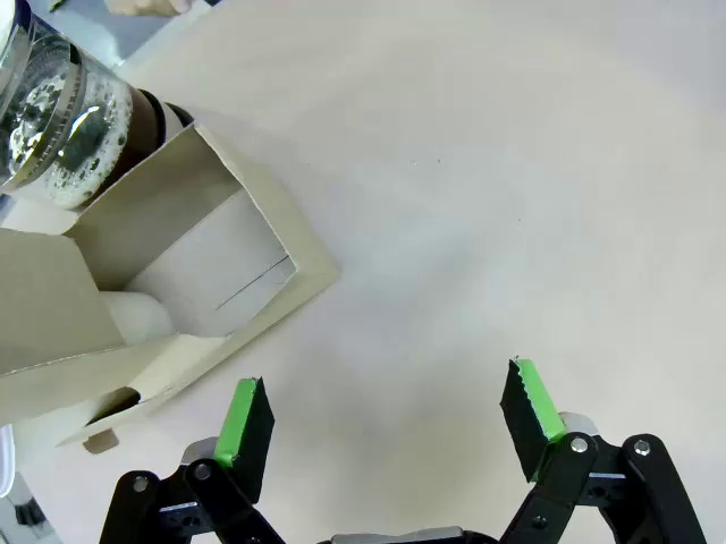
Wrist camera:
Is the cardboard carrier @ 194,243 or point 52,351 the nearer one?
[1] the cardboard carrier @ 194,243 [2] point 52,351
2
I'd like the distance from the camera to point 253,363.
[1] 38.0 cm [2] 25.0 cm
2
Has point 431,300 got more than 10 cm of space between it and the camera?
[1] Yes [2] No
1
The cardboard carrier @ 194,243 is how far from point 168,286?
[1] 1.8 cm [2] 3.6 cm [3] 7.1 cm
2
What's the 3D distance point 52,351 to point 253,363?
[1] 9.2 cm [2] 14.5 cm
2
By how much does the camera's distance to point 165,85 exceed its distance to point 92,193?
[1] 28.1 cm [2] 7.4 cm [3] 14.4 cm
2
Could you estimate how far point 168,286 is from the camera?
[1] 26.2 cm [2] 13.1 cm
1
